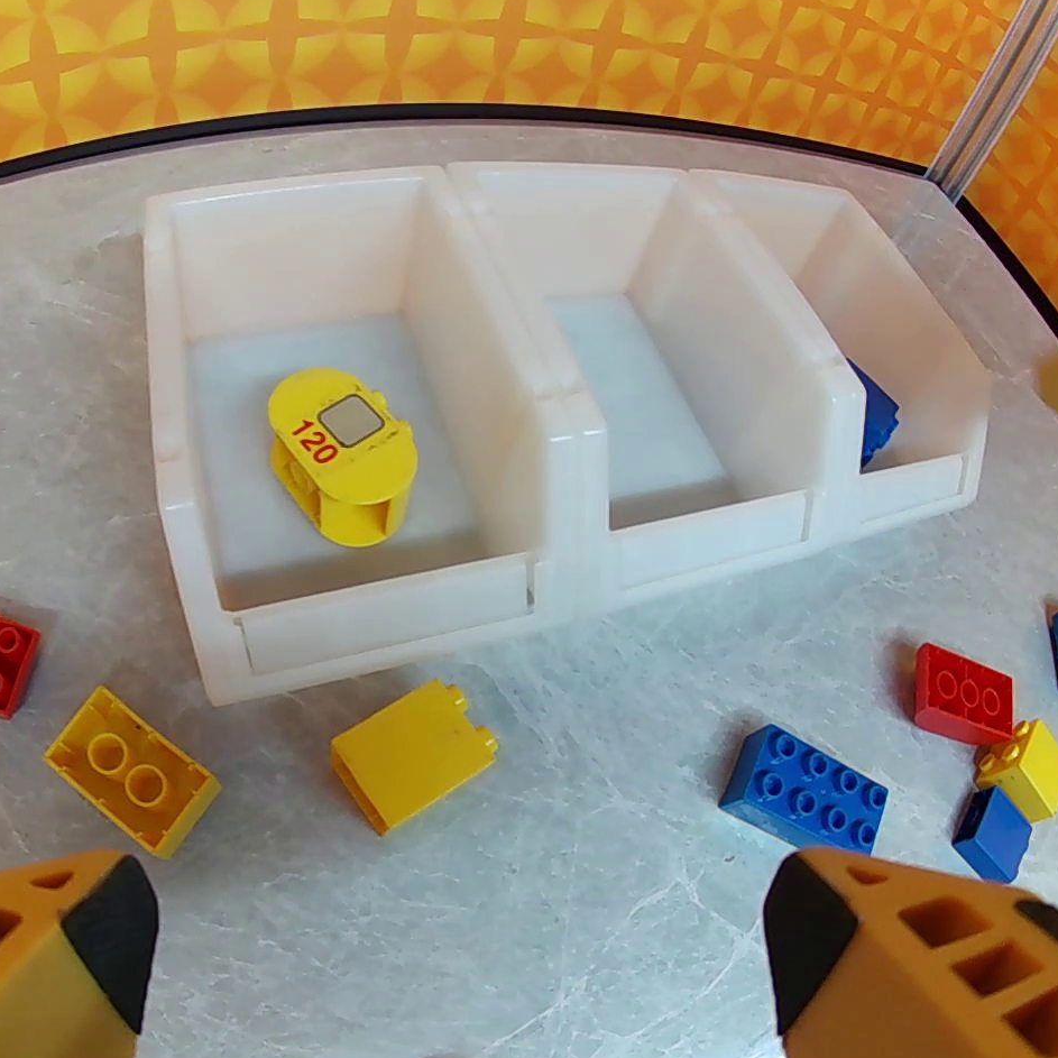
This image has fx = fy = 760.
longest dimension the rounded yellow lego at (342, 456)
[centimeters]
6.8cm.
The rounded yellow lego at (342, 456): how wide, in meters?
0.048m.
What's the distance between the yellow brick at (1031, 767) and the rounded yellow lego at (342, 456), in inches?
12.8in.
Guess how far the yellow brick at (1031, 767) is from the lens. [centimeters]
23.7cm.
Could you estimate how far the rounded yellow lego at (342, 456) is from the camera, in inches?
10.2in.
